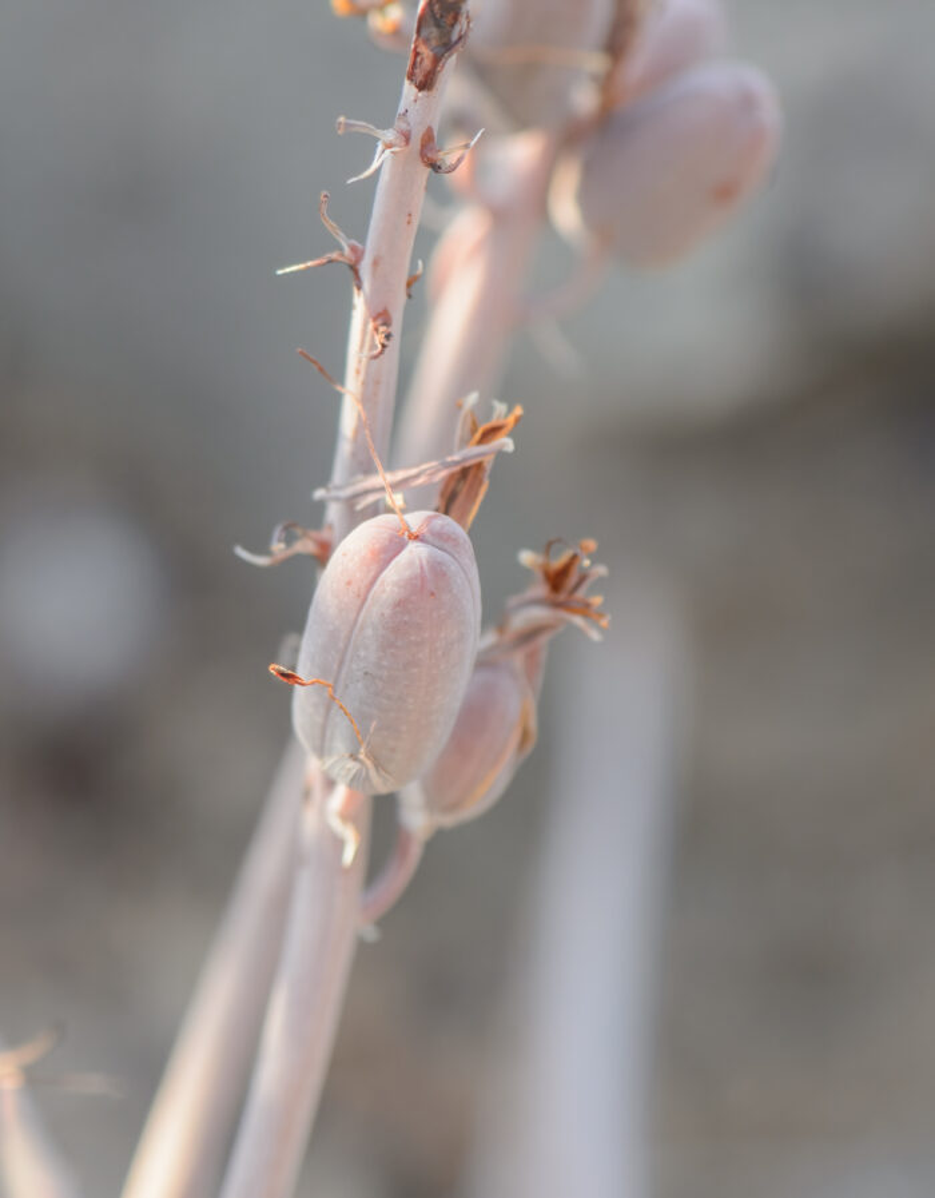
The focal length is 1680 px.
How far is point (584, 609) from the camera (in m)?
0.097
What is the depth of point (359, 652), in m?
0.084
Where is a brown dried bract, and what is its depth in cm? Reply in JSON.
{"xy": [477, 473], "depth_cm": 9.0}
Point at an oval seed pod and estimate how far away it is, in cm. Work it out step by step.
Location: (389, 651)
Endpoints: (354, 787), (424, 512)
Size in the image = sqrt((424 - 354)^2 + (787 - 512)^2) = 284 px
Physical size: about 1.4 cm
Distance = focal length * physical size / size in the image = 1680 * 1.4 / 284 = 8.3 cm
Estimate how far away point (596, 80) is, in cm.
13.1
